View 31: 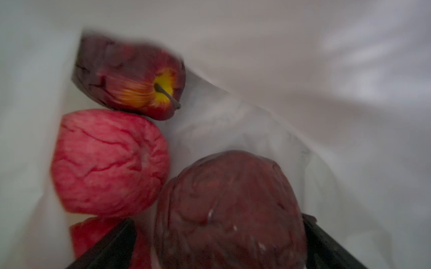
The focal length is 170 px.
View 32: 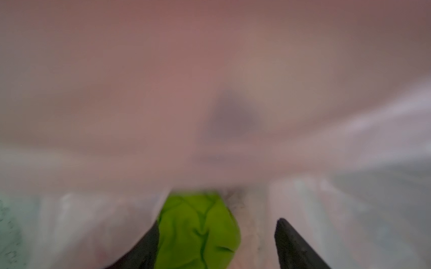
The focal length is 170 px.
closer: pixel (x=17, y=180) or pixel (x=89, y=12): pixel (x=17, y=180)
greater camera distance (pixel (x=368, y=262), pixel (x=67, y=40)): pixel (x=67, y=40)
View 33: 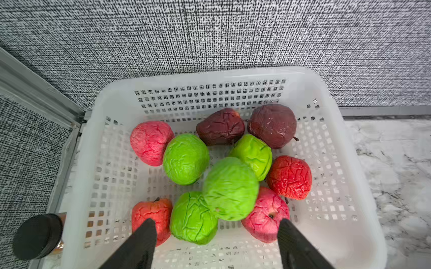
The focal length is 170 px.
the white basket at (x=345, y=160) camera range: 8.7 in
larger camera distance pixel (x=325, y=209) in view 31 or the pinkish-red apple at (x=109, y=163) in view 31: pixel (x=325, y=209) in view 31
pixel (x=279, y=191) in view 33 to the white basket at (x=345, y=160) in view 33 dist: 3.6 in
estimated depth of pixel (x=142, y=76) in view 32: 7.7 in
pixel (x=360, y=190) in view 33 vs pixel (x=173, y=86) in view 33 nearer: pixel (x=360, y=190) in view 33
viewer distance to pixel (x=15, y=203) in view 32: 6.2 in
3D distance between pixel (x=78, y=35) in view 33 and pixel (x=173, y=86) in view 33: 5.6 in
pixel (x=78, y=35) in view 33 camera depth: 9.1 in
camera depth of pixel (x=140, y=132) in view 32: 7.1 in
